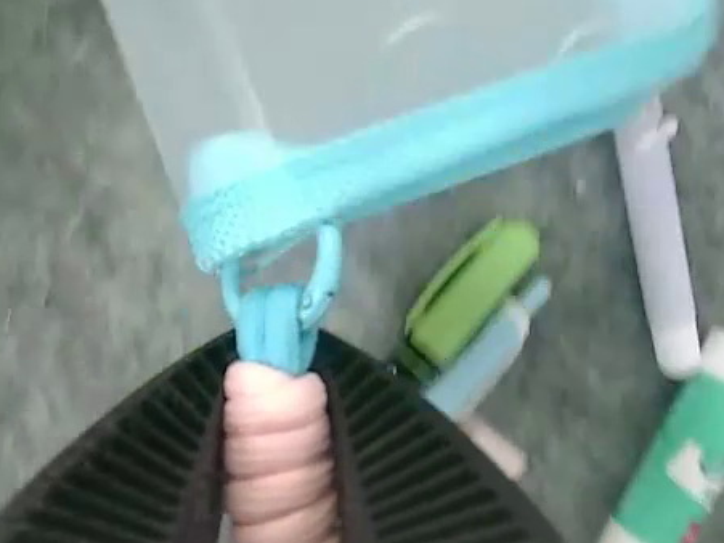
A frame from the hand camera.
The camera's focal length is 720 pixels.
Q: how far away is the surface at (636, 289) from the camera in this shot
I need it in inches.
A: Depth: 8.1 inches.
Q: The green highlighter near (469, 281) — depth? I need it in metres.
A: I'd estimate 0.187 metres.
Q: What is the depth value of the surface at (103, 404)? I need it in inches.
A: Roughly 7.4 inches.
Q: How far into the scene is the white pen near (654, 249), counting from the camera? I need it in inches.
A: 7.8 inches, roughly.
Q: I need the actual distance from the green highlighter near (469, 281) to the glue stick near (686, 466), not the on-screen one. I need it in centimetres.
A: 7.5 centimetres or so.
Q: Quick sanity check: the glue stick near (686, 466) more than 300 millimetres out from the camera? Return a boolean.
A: false
